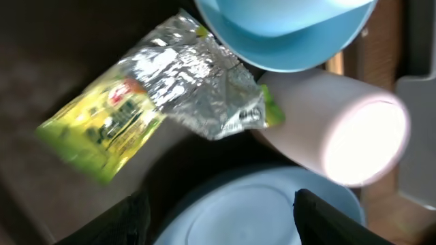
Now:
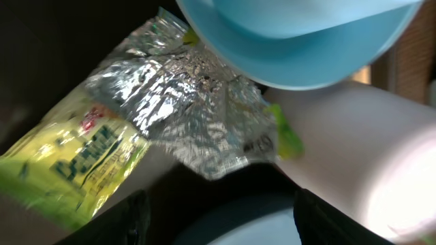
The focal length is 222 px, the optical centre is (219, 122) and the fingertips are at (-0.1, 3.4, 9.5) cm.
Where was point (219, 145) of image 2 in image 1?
[220, 117]
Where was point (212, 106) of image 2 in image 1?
[215, 88]
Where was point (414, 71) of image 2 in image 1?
[381, 72]
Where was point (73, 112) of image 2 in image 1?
[106, 87]
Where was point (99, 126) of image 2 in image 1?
[125, 100]
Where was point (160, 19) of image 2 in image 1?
[180, 16]
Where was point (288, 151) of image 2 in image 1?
[273, 120]
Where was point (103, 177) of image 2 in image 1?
[125, 142]
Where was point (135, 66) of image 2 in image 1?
[157, 52]
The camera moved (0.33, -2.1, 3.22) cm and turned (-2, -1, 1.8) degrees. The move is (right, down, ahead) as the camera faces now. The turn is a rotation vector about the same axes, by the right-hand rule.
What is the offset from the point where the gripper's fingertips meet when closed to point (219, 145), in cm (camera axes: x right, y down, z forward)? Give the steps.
Match in image 1: (220, 117)
Lens distortion: small
Without the rotation = (220, 117) rotated by (2, 1, -1.8) degrees = (224, 109)
Shift in y = 109 − 145 = -36 px
Pixels from centre = 109 − 122 = -13 px
Depth = (focal length × move down − pixels from centre × move ahead) / shift = (222 × (-2.1) − (-13) × 3.22) / (-36) = (-466.2 − (-41.86)) / (-36) = -424.34 / (-36) = 11.8 cm
Right of the camera = (x − centre x) × depth / focal length = (219 − 219) × 11.8 / 222 = 0.0 cm
Down from the camera = (y − centre y) × depth / focal length = (145 − 122) × 11.8 / 222 = 1.2 cm
From the fingertips = (right, down, depth) − fingertips = (0.0, 1.2, 11.8) − (-0.1, 3.4, 9.5) = (0.1, -2.2, 2.3) cm
If I closed now, would that point be between the fingertips? no
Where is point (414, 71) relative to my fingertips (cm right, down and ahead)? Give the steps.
Match in image 1: (381, 72)
Lens distortion: small
Without the rotation = (381, 72) rotated by (2, 1, -1.8) degrees = (387, 58)
Shift in x = 387 − 414 = -27 px
Pixels from centre = 387 − 219 = 168 px
Depth = (focal length × move right − pixels from centre × move ahead) / shift = (222 × 0.33 − 168 × 3.22) / (-27) = (73.26 − 540.96) / (-27) = -467.7 / (-27) = 17.3 cm
Right of the camera ≈ 15.4 cm
Down from the camera ≈ -4.0 cm
From the fingertips = (right, down, depth) − fingertips = (15.4, -4.0, 17.3) − (-0.1, 3.4, 9.5) = (15.5, -7.4, 7.8) cm
If I closed now, would that point be between the fingertips? no
